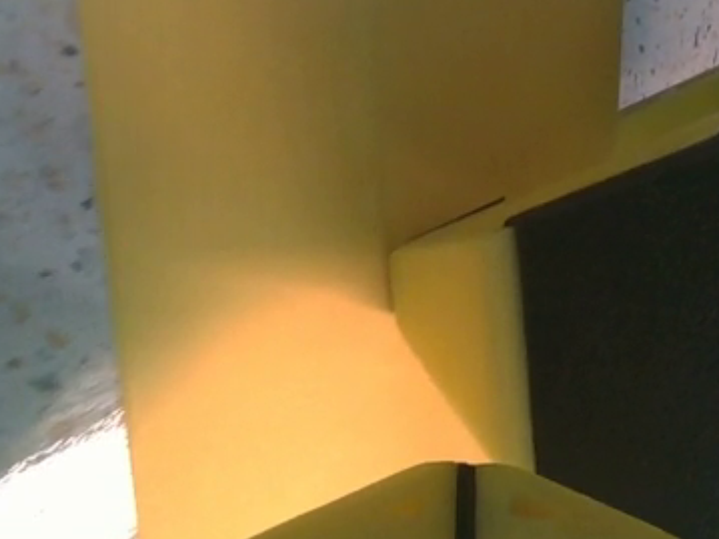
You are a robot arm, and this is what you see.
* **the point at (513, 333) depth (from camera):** 0.09 m
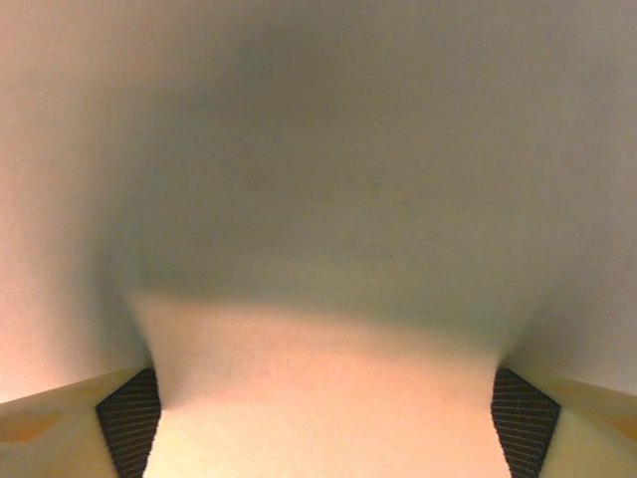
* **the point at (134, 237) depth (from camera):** 0.08 m
